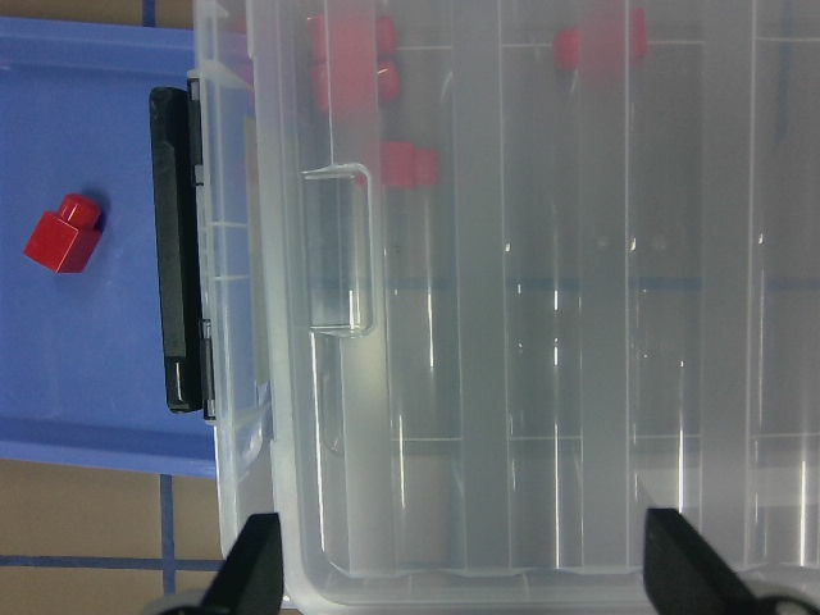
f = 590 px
**is the robot's hand on the left or right of the blue tray at pixel (81, 342) in this shot?**
right

**Which way in the image should the gripper move, vertically, to back off from the red block at pixel (64, 240)? Reply with up or down.**
down

**keeping the gripper still, which horizontal direction in the frame should the red block at pixel (64, 240) go to line up with it?**
right

**Assuming the blue tray at pixel (81, 342) stays put, should the red block at pixel (64, 240) be carried down or up in the picture to reach it?**
down

